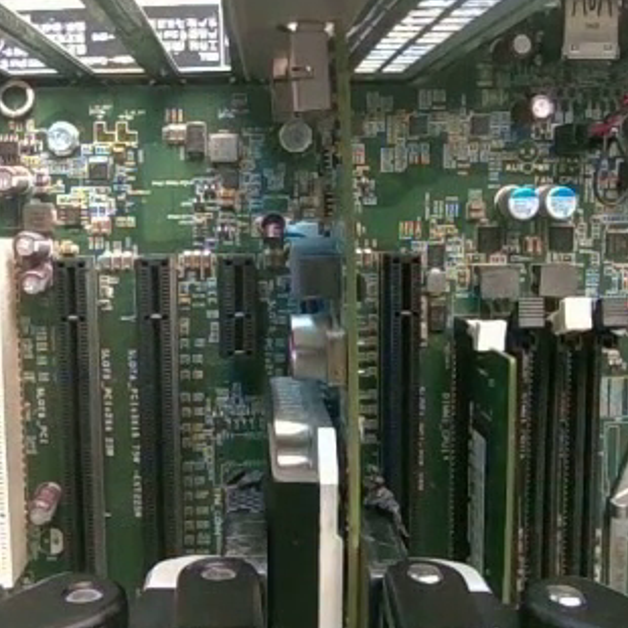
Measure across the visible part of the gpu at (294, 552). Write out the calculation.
Real size ≈ 1.2 cm
Edge pixels: (268, 553), (343, 552)
Size in pixels = √((343 − 268)² + (553 − 552)²) = 75 px
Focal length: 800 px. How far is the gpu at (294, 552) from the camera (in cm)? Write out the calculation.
Distance = focal length × real size ÷ size in pixels = 800 × 1.2 ÷ 75 = 12.8 cm
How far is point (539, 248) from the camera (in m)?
0.205
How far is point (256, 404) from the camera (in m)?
0.207
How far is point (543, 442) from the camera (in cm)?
20.7
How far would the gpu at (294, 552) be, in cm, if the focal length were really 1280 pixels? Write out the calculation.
Distance = focal length × real size ÷ size in pixels = 1280 × 1.2 ÷ 75 = 20.5 cm
